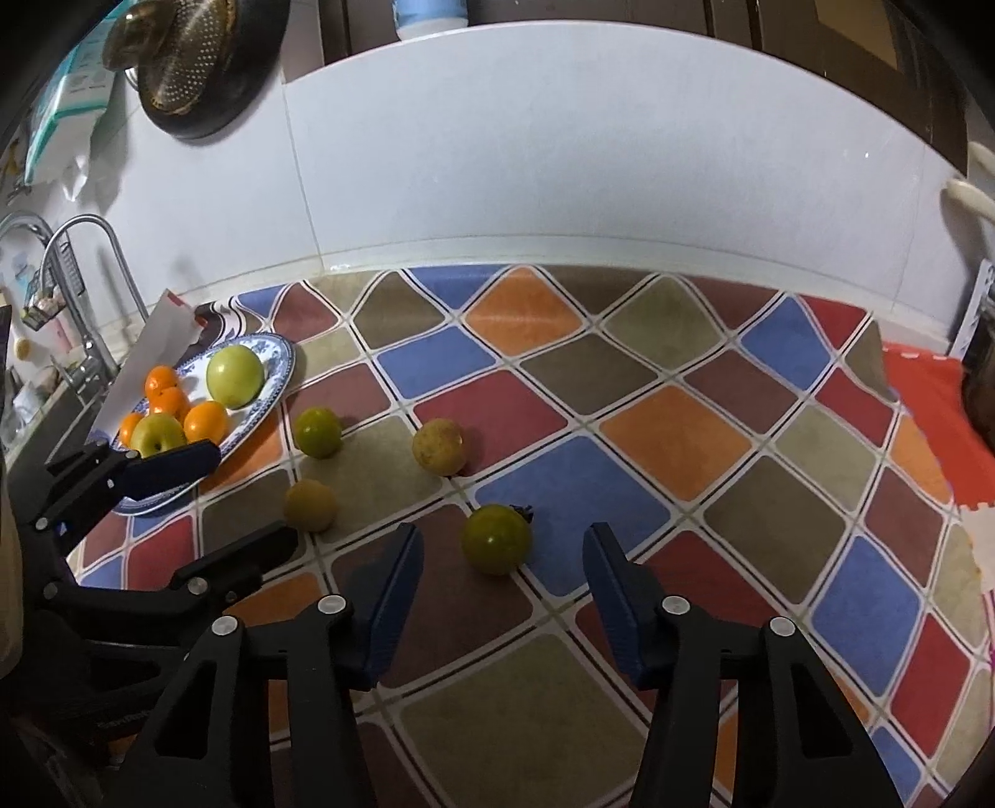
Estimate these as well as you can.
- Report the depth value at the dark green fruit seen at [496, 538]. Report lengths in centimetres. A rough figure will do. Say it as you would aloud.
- fourteen centimetres
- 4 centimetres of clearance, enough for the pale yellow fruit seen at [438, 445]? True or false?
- true
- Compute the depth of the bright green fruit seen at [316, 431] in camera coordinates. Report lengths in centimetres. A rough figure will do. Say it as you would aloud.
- nineteen centimetres
